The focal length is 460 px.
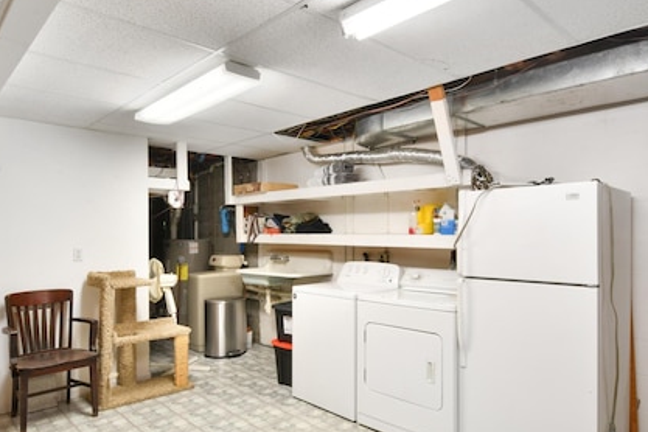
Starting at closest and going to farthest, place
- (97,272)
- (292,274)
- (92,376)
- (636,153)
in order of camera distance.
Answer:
1. (636,153)
2. (92,376)
3. (97,272)
4. (292,274)

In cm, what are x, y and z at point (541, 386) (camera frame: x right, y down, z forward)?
(114, 89, 238)

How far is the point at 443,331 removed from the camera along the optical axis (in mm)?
2752

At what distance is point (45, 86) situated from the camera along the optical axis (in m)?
2.76

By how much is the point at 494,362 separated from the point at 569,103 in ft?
5.24

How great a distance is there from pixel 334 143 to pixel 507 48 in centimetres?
242

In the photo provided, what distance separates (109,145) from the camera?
4.03 meters

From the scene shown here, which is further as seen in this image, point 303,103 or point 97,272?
point 97,272

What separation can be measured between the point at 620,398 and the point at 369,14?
98.1 inches

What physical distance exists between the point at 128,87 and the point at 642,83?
2890mm

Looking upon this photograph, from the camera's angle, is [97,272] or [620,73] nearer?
[620,73]

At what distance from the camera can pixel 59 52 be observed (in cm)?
226

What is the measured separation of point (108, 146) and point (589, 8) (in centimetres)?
365

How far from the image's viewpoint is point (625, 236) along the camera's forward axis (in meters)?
2.72

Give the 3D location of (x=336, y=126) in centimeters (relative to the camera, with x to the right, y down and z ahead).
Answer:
(11, -78, 409)

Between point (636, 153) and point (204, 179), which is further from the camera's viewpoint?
point (204, 179)

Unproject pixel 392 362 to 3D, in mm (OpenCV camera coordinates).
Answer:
(449, 972, 2992)

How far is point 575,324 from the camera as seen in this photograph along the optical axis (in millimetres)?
2276

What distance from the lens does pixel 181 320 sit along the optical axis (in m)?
5.37

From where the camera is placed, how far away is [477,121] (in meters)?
3.22

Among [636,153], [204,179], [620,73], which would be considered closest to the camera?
[620,73]

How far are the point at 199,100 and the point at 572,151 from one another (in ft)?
7.89

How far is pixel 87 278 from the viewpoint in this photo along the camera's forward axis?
3.83 m
